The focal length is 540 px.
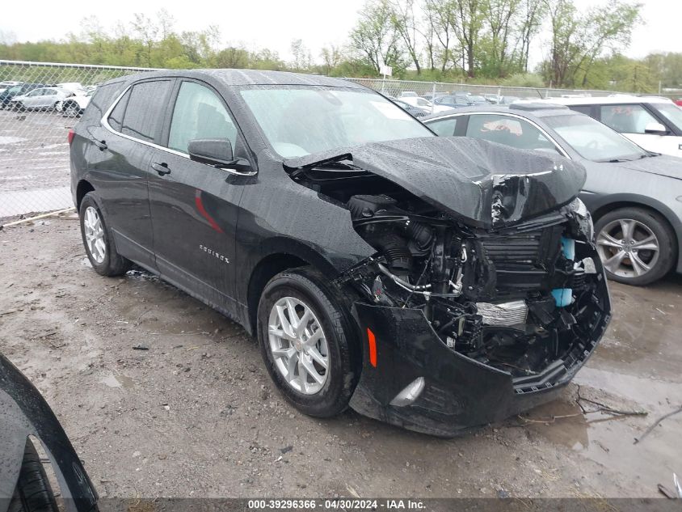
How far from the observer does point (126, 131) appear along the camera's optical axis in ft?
14.1

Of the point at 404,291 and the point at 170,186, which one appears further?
the point at 170,186

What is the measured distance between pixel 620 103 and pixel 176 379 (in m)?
7.42

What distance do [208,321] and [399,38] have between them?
5904cm

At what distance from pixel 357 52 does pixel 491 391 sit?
2201 inches

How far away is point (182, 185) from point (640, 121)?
7366 millimetres

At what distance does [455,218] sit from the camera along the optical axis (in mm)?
2538

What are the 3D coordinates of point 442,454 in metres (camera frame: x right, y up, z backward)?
(0.51, -1.01, -2.72)

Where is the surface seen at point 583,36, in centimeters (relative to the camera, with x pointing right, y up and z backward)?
(2205, 1995, -4892)

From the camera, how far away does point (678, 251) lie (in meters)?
4.87

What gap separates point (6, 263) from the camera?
546cm

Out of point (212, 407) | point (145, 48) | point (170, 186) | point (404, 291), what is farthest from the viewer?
point (145, 48)

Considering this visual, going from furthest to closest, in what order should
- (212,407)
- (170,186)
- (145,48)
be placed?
(145,48), (170,186), (212,407)

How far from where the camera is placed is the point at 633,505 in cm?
241

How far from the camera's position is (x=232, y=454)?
2.68m

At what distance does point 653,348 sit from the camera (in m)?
3.98

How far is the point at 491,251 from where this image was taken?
273cm

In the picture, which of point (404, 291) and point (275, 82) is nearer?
point (404, 291)

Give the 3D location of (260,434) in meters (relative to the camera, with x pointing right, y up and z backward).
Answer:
(-0.43, -0.95, -2.84)

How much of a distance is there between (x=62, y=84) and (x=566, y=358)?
8133 mm

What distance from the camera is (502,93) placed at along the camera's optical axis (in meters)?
18.2

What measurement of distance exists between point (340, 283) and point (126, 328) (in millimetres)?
2208

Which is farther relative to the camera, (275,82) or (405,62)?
(405,62)
